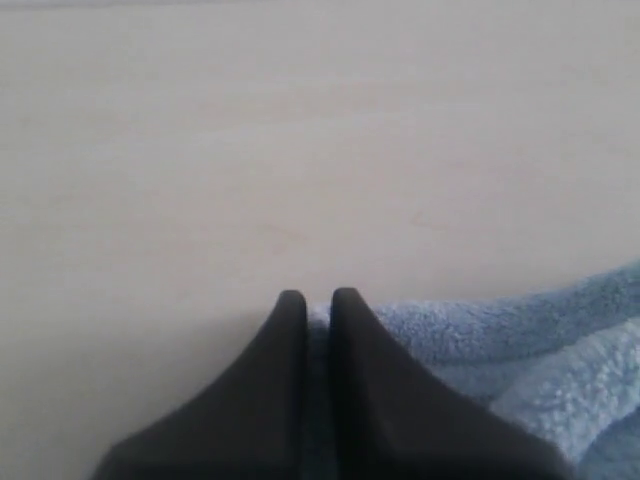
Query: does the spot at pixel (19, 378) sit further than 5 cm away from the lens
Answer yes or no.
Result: yes
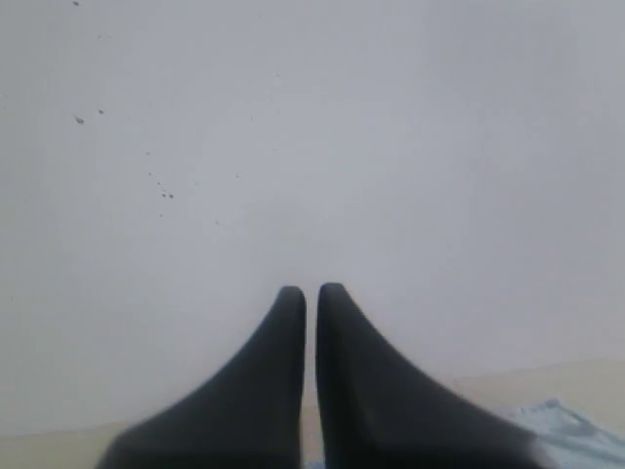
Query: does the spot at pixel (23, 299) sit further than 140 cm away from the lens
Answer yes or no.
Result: no
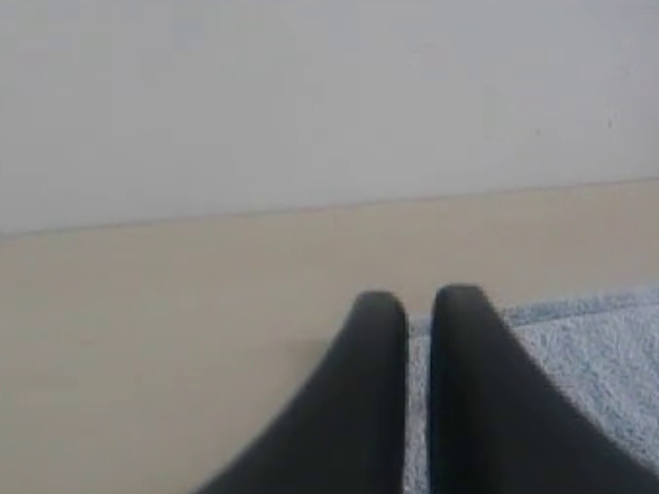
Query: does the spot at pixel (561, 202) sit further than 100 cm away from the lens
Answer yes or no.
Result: no
